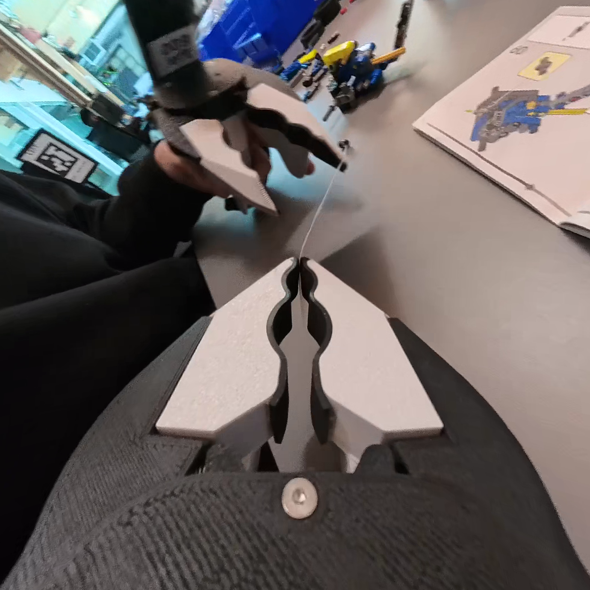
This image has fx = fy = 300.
1. Compare the point at (289,192) with the point at (324,93): which one is closer to the camera?
point at (289,192)
2. How far is the point at (75,10) from me, looking through this camera? Measure in inches.
170.0
3. How far do you reckon the point at (506,271) is from the point at (289,192)? Measure in inches.
8.3
4. Is it the case that the point at (506,271) lies farther from the camera than the point at (335,435)? Reply YES or NO.
YES
